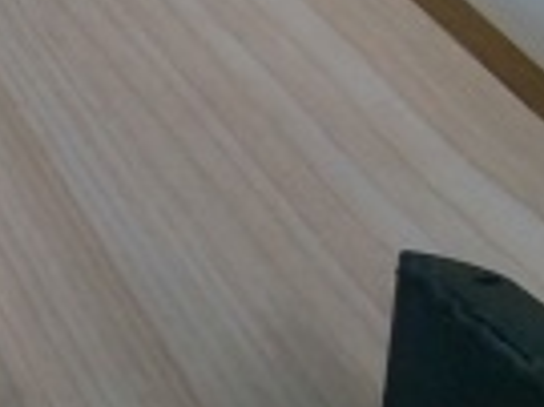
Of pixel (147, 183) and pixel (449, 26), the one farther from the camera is pixel (449, 26).
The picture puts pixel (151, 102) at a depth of 0.135 m.
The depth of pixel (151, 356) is 0.111 m.
